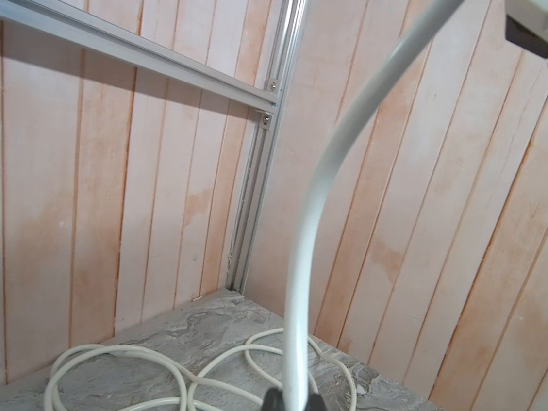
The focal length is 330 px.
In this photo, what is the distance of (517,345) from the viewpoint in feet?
1.601

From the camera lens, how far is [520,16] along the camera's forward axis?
16.2cm

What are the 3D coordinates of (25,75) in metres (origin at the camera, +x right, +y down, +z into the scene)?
(-0.247, -0.121, 0.354)

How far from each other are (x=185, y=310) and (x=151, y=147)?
0.282 metres

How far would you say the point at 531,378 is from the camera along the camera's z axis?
480mm

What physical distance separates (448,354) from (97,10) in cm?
68.8

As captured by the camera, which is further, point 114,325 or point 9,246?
point 114,325

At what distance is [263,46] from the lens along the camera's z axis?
0.617m

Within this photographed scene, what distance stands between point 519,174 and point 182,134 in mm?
528

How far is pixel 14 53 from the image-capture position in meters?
0.342

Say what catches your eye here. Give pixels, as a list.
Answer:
- white cord [300, 279]

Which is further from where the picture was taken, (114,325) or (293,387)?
(114,325)

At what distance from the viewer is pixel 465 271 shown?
0.521 meters

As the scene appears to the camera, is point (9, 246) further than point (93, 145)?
No

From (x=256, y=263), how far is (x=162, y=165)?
0.984 feet

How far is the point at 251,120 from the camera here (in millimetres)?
656

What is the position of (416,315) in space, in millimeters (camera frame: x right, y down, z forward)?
(258, 187, 563)

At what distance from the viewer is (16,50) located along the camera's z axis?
34.3cm
